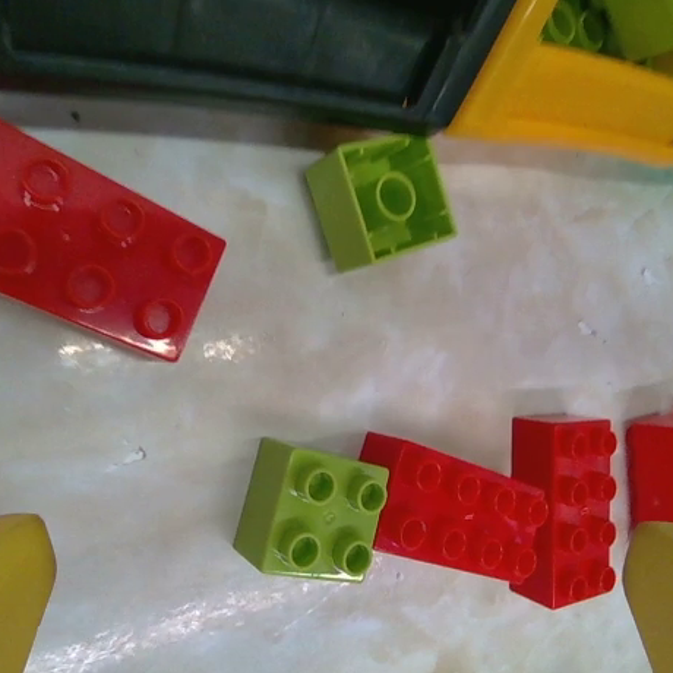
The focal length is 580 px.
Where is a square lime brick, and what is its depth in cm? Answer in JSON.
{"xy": [309, 517], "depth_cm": 14.7}
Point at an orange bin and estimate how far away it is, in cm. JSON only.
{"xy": [537, 92], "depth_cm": 15.9}
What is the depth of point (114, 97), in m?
0.118
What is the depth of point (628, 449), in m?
0.246
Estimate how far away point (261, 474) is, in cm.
15.5
